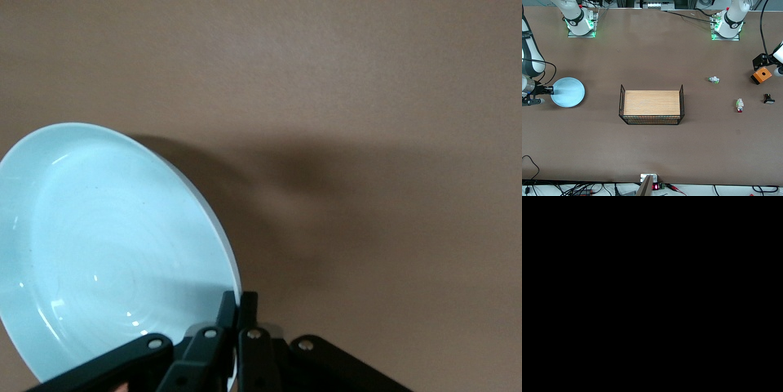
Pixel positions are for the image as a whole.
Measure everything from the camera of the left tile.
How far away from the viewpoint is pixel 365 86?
18.3 cm

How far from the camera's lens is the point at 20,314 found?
199 millimetres

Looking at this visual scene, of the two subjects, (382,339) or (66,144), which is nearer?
(66,144)

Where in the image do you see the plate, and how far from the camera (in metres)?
(107, 253), 0.192 metres

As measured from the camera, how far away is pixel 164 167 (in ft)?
0.486

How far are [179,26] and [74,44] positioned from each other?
0.224 feet

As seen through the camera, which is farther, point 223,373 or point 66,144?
point 66,144

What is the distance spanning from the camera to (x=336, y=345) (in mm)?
231

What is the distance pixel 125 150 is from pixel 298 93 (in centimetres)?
10.3

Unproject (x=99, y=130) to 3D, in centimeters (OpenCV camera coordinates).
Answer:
(-8.1, -3.3, 15.4)

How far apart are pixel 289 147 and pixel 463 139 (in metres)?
0.103

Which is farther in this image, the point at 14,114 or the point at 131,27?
the point at 14,114

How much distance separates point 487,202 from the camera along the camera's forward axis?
193 mm

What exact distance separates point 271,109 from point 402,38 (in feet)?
0.269

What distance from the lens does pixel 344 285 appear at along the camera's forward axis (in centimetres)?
21.8

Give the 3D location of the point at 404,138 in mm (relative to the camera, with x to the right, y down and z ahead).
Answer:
(85, -36, 188)

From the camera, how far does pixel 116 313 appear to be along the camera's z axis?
20.0 centimetres

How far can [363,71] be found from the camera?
18.0 centimetres
